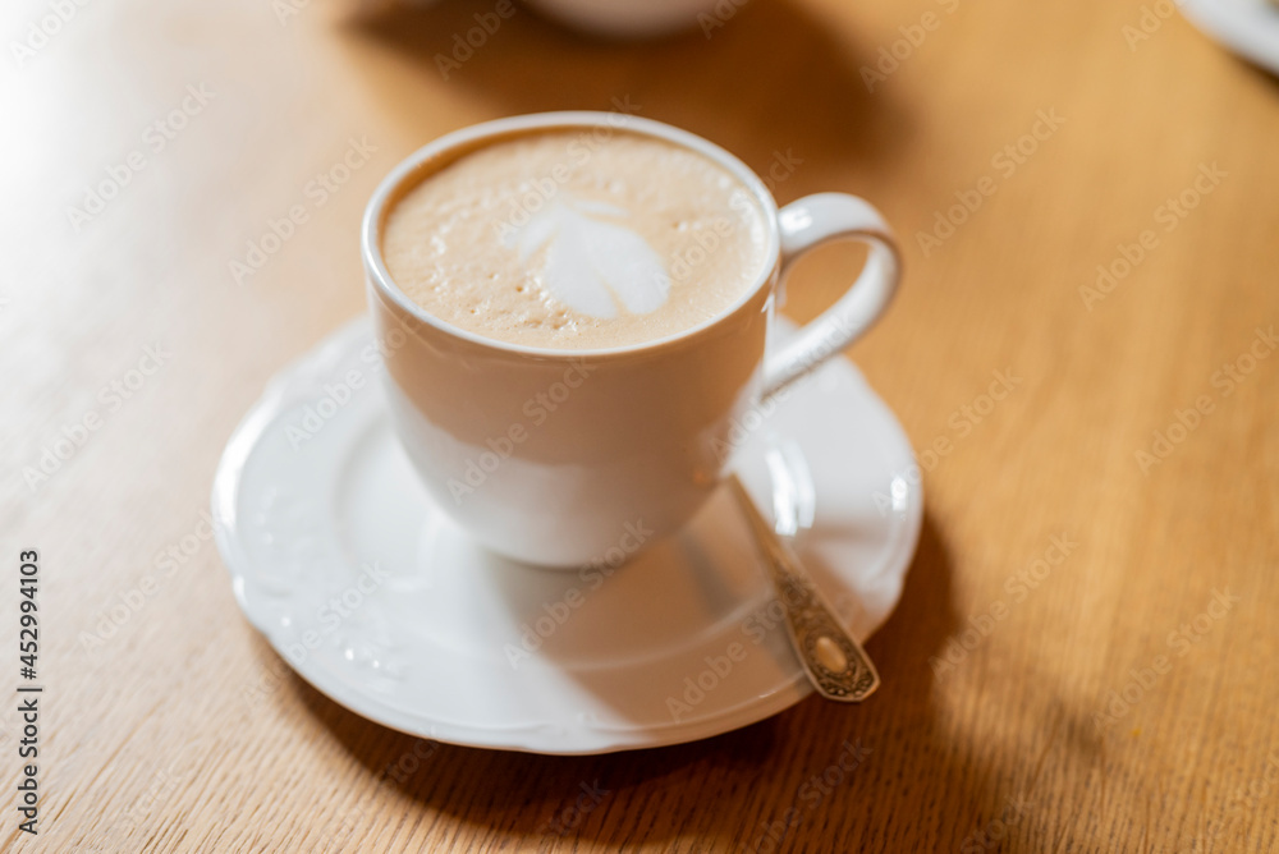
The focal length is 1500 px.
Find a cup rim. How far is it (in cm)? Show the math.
Location: (559, 122)
Edge pixels: (360, 229), (774, 214)
Apparent span = √((774 − 360)² + (229 − 214)²) = 414 px
Physical span ≈ 8.7 cm
Depth = focal length × physical span ÷ apparent span = 1500 × 8.7 ÷ 414 = 31.5 cm
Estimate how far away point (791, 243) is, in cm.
30.3
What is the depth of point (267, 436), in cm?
33.0
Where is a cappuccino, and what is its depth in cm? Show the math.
Location: (577, 240)
Edge pixels: (381, 244), (765, 237)
Apparent span = √((765 − 381)² + (244 − 237)²) = 384 px
Physical span ≈ 7.8 cm
Depth = focal length × physical span ÷ apparent span = 1500 × 7.8 ÷ 384 = 30.5 cm
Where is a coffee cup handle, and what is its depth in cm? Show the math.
Location: (855, 301)
Edge pixels: (775, 393), (855, 196)
Apparent span = √((855 − 775)² + (393 − 196)²) = 213 px
Physical span ≈ 4.5 cm
Depth = focal length × physical span ÷ apparent span = 1500 × 4.5 ÷ 213 = 31.7 cm
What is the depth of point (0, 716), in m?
0.286
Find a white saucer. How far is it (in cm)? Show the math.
Location: (591, 620)
Edge pixels: (228, 564), (898, 579)
Apparent span = √((898 − 228)² + (579 − 564)²) = 670 px
Physical span ≈ 13.8 cm
Depth = focal length × physical span ÷ apparent span = 1500 × 13.8 ÷ 670 = 30.9 cm
